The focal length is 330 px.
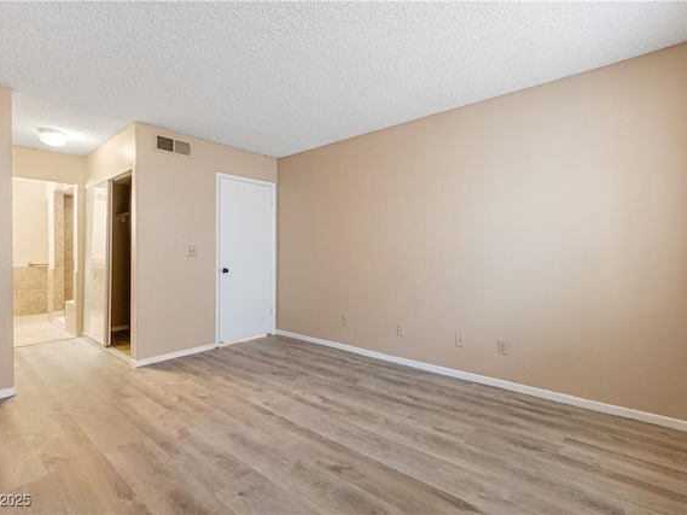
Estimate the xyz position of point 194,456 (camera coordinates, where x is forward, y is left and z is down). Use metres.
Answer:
(1.97, 0.87, 1.17)

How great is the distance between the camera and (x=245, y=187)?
4.60m

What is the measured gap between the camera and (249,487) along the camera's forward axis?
5.62ft

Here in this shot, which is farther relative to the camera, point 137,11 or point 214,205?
point 214,205

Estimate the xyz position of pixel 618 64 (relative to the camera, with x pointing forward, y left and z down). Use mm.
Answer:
(2399, -2012, -1413)

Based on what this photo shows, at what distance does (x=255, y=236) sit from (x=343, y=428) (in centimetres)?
310

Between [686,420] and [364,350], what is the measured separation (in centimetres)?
270

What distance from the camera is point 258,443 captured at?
2115mm

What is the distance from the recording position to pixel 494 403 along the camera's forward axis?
264 centimetres

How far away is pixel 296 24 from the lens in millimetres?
2026

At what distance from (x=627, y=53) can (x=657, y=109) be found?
0.44 meters

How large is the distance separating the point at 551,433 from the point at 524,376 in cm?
66

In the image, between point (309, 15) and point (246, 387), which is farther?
point (246, 387)

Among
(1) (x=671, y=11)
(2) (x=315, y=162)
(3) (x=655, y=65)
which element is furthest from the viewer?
(2) (x=315, y=162)

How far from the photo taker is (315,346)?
4300 millimetres

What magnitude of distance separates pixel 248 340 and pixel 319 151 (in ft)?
8.99

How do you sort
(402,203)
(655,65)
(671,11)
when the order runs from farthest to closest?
(402,203)
(655,65)
(671,11)

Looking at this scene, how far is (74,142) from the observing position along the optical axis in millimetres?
4184

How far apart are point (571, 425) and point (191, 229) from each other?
4094mm

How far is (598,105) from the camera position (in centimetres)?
247

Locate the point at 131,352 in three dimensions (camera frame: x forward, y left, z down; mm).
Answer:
(3748, 2370, 1063)

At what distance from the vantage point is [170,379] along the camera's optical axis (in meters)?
3.20

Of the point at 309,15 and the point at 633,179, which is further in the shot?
the point at 633,179
